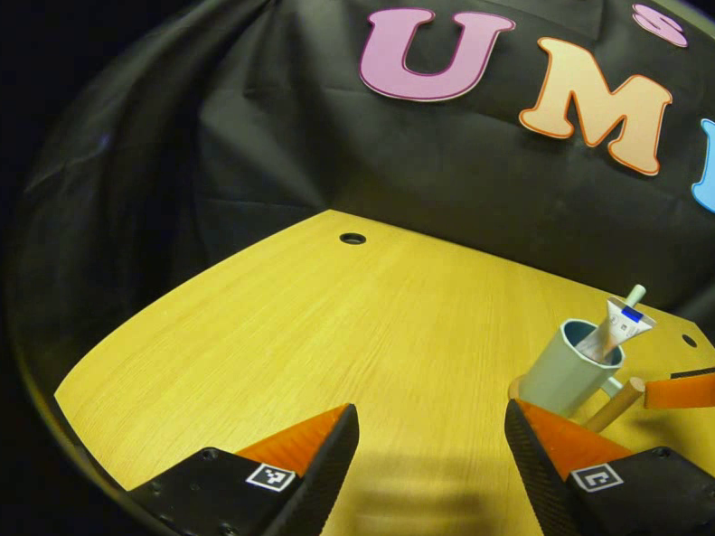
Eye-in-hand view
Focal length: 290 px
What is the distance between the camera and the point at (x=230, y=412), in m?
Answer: 0.220 m
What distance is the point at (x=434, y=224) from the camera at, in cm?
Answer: 62.9 cm
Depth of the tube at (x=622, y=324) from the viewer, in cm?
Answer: 13.0 cm
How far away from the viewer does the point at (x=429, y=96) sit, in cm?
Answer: 48.3 cm
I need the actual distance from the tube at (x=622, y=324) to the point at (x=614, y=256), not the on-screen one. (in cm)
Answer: 54.2 cm
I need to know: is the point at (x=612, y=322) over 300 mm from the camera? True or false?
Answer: false
